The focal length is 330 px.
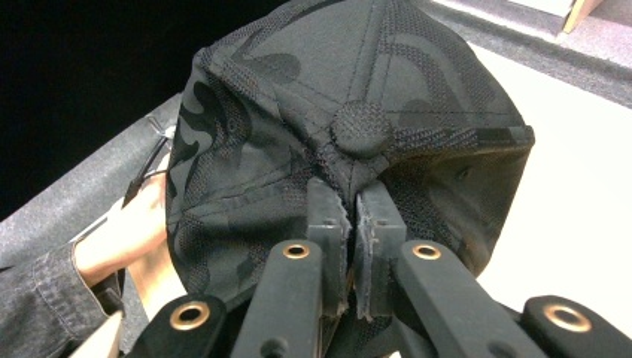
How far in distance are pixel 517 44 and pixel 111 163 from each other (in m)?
1.779

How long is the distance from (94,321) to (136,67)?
116.3 centimetres

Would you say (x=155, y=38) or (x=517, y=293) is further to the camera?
(x=155, y=38)

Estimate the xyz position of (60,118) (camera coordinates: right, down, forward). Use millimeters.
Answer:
(-945, -223, 1191)

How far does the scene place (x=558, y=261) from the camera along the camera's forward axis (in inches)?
12.86

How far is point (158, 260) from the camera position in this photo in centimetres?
42.7

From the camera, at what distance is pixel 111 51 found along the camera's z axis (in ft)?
3.741

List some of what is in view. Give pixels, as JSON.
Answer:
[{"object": "cap", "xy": [298, 134]}, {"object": "crown button", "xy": [361, 129]}]

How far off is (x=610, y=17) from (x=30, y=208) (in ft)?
8.121

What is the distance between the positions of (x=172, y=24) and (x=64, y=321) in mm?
1178

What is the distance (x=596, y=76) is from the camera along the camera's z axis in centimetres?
111.6

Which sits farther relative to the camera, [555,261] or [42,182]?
[42,182]

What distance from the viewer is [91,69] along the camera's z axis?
1142mm

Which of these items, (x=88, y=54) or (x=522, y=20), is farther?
(x=522, y=20)

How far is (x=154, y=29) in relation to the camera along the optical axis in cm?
118.1

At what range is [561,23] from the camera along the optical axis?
1221mm

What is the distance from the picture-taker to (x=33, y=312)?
12.44 inches

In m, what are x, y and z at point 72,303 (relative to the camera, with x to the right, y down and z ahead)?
(-0.246, 0.126, 0.325)
